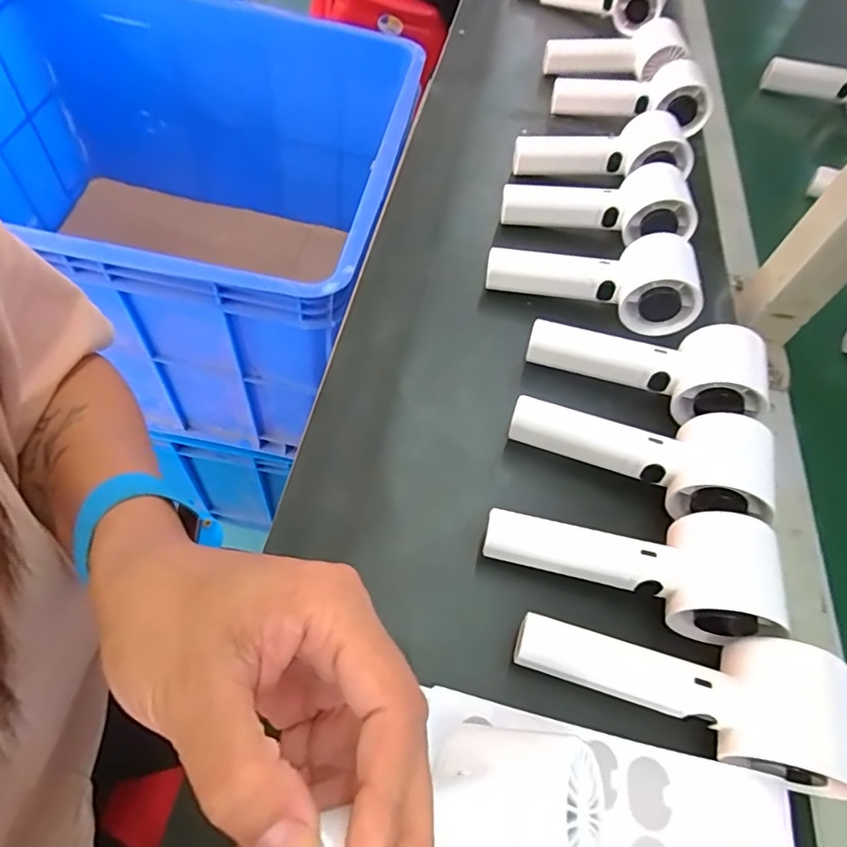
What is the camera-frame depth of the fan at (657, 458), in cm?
34.9
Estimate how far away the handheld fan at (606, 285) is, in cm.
43.1
